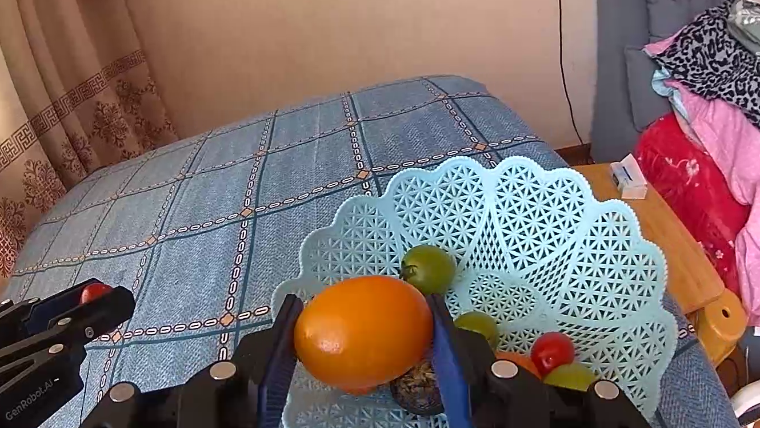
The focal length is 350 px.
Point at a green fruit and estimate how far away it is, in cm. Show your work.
Pixel: (428, 268)
Opposite edges: (405, 253), (451, 283)
Span in pixels = √((451 - 405)² + (283 - 253)²) = 55 px
True span ≈ 3.4 cm
Distance = focal length · true span / span in pixels = 350 · 3.4 / 55 = 21.6 cm
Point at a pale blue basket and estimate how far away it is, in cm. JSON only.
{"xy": [546, 257], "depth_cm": 20.7}
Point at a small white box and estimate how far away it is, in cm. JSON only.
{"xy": [628, 177], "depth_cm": 81.6}
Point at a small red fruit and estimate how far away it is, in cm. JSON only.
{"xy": [552, 350], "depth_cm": 14.9}
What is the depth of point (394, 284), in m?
0.10
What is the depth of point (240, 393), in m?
0.07
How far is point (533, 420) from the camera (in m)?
0.06
